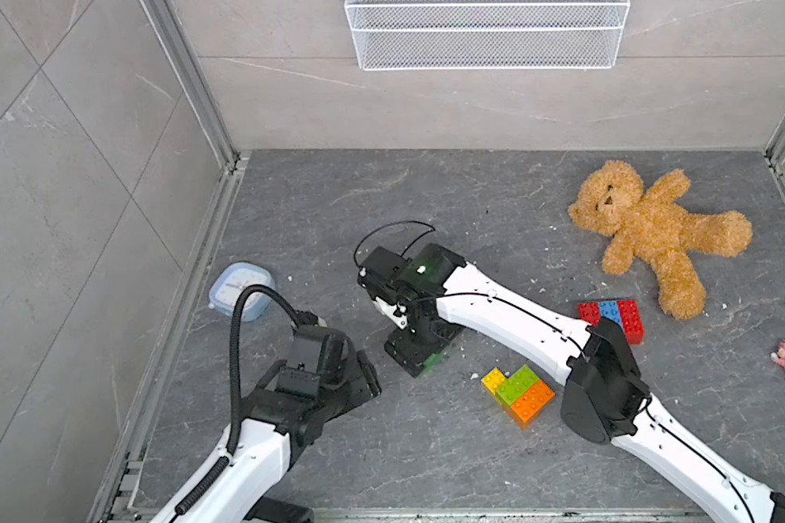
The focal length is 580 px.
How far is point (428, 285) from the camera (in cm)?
69.0
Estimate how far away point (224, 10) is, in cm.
101.3
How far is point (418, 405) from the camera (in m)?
0.89
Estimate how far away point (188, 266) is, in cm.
111.1
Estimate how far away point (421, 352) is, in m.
0.83
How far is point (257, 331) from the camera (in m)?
0.97
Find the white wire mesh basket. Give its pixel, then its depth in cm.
(565, 23), 90.0 cm
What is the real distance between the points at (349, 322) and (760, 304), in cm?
71.2
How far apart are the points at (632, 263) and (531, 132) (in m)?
0.36
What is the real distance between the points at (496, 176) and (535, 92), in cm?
18.7
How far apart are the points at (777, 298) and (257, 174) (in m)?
1.03
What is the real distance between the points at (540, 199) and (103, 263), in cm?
75.1
